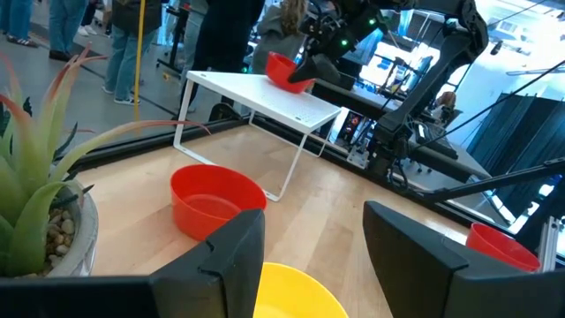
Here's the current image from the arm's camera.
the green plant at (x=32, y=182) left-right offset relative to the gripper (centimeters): 15.7 left
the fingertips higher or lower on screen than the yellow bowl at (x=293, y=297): higher
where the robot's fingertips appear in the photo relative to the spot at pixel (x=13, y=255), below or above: above
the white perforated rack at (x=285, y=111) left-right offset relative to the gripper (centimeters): 1.0 left
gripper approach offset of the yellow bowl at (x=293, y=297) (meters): 0.110
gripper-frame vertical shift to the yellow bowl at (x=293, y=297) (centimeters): 15.3 down
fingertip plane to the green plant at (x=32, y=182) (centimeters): 5.4
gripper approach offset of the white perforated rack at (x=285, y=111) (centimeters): 34.0
